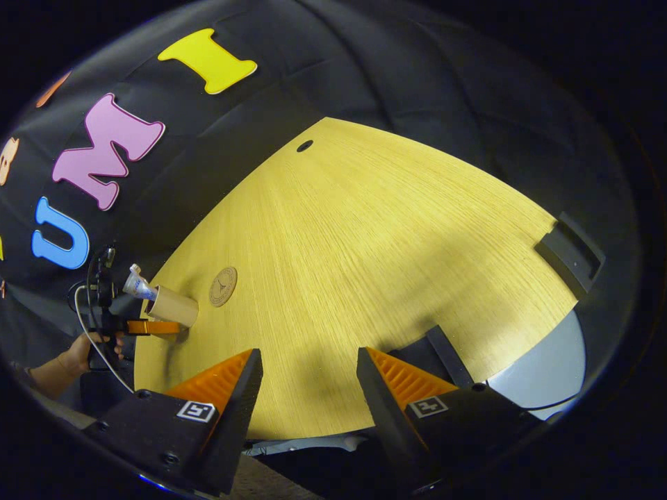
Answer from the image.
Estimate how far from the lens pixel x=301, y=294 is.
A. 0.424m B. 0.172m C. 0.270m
C. 0.270m
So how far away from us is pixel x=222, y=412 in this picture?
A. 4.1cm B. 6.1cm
B. 6.1cm
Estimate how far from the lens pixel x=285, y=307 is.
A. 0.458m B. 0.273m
B. 0.273m
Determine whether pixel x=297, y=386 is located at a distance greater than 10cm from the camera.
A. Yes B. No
A. Yes
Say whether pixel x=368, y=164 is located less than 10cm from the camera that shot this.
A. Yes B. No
B. No
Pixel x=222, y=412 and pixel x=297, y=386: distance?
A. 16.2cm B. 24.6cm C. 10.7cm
A. 16.2cm
